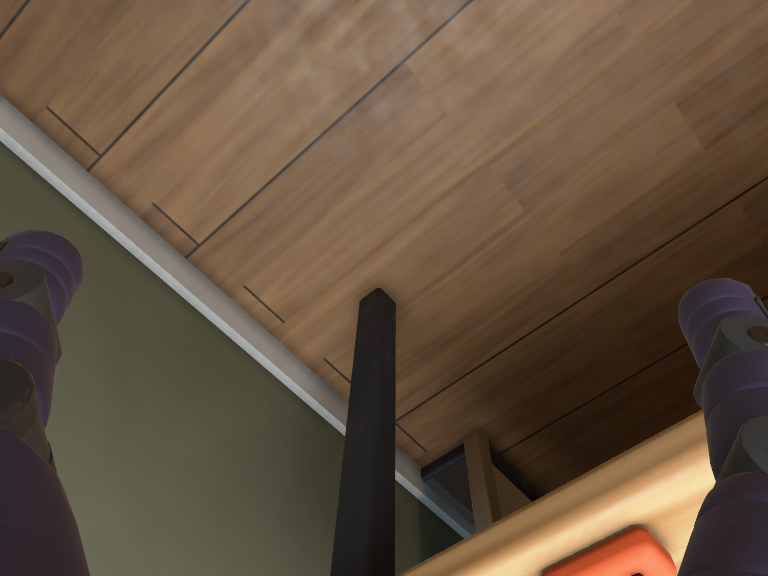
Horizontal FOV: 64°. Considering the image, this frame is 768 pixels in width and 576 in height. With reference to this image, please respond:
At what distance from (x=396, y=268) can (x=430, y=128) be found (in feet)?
0.951

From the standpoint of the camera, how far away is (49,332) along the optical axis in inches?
4.22

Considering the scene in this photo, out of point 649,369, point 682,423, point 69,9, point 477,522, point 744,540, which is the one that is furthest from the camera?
point 649,369

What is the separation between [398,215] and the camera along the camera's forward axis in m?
1.190

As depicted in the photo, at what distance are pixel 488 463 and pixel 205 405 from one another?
64.9 centimetres

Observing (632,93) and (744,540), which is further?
(632,93)

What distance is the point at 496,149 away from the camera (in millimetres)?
1124

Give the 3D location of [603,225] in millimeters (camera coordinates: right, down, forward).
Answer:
(426, -121, 1192)

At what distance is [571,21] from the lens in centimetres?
101.8

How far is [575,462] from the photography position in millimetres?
1490

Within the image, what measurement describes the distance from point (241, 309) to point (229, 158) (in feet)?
1.067

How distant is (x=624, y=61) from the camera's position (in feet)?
3.434

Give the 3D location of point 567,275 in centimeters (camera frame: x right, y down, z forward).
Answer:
(37.2, -2.5, 124.6)

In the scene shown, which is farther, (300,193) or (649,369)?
(649,369)

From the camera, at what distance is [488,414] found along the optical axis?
1.423m

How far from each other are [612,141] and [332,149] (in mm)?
510

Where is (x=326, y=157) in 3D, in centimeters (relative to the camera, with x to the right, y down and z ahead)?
(-10.7, -24.2, 113.7)

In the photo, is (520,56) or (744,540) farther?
(520,56)

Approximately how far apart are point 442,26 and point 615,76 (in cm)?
31.2

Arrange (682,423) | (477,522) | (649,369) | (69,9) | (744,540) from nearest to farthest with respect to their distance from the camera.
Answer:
(744,540)
(682,423)
(69,9)
(477,522)
(649,369)

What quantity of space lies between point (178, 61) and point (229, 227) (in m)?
0.314

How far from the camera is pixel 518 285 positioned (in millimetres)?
1259

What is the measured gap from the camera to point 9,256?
0.119 meters
